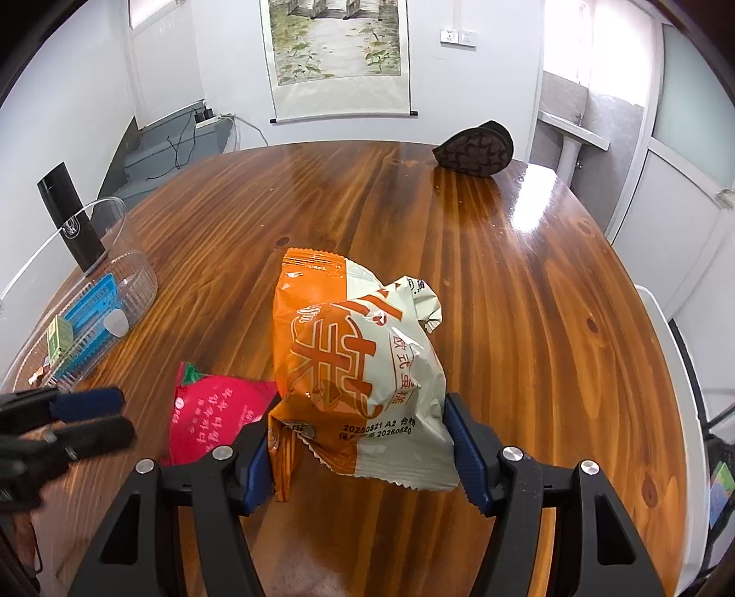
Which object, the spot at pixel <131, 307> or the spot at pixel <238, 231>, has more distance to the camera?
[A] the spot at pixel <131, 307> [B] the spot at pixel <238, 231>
[B] the spot at pixel <238, 231>
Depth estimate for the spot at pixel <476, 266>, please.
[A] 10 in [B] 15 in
[A] 10 in
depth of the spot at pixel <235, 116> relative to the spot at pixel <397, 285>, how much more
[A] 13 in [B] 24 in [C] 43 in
[C] 43 in
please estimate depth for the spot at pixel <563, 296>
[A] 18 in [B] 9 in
[B] 9 in
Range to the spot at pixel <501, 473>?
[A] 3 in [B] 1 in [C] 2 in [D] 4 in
[A] 3 in
